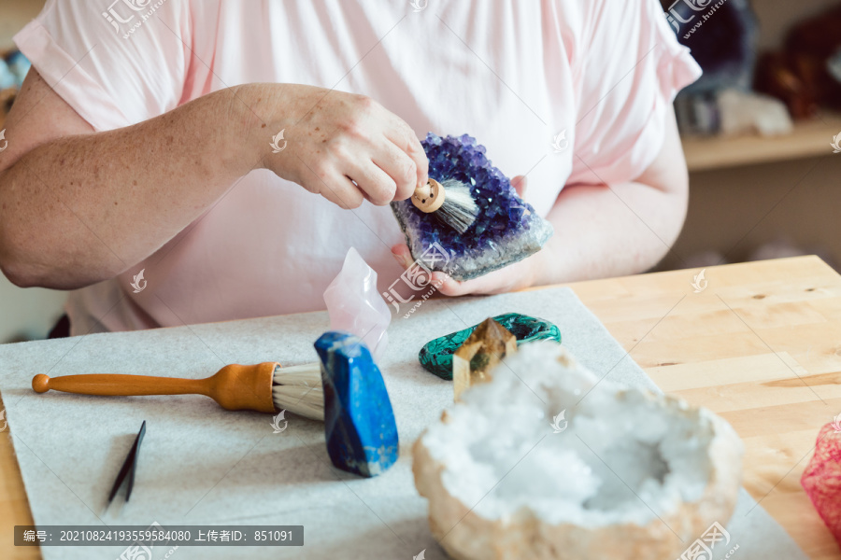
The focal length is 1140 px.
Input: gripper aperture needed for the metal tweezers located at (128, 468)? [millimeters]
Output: Approximately 10 millimeters.
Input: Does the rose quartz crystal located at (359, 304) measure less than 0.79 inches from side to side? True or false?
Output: False.
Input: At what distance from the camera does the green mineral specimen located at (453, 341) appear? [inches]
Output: Approximately 35.8 inches.
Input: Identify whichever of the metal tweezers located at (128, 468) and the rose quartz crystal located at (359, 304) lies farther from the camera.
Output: The rose quartz crystal.
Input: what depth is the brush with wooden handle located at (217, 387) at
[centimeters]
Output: Approximately 84.7 centimeters.
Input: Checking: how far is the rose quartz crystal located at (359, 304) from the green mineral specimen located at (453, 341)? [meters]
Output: Approximately 0.081 meters.
